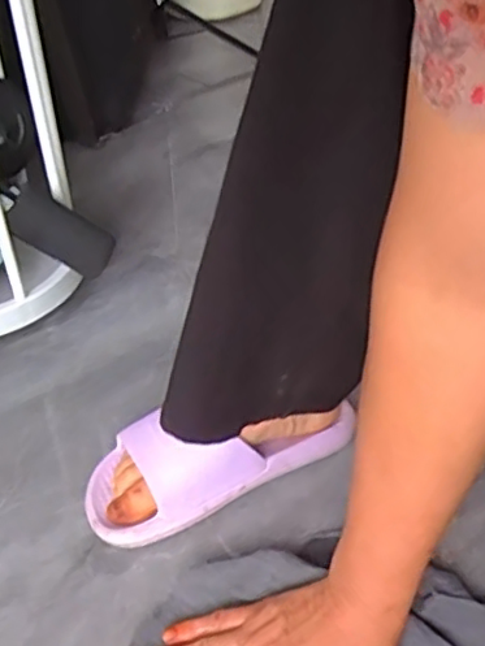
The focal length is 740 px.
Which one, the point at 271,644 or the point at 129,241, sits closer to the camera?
the point at 271,644

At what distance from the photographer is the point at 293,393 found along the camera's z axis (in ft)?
1.824

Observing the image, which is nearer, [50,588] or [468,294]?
[468,294]

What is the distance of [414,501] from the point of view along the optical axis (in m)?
0.414

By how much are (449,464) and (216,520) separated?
232 mm

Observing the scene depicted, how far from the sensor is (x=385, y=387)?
1.275ft

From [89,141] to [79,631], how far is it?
782mm

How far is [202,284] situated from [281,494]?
0.721 feet

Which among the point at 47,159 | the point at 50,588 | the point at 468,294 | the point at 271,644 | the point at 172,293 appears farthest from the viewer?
the point at 172,293

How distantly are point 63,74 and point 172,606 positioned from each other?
28.45 inches

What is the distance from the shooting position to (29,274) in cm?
73.8

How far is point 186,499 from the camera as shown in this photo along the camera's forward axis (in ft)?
1.853

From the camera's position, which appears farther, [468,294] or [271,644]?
[271,644]

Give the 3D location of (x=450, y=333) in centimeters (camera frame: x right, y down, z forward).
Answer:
(9.8, 0.6, 36.5)

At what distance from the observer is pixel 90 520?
564 millimetres

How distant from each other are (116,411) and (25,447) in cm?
9.3

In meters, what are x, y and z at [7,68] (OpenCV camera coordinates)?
(-0.255, -0.273, 0.794)

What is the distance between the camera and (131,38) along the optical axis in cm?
109.9

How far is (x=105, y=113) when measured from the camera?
1.122 metres

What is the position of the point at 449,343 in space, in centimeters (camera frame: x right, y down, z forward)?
(9.8, 1.1, 36.7)

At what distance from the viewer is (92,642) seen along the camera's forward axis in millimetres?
502

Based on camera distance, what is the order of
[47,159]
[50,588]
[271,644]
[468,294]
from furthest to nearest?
[47,159], [50,588], [271,644], [468,294]

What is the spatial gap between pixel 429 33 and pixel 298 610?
0.353 metres
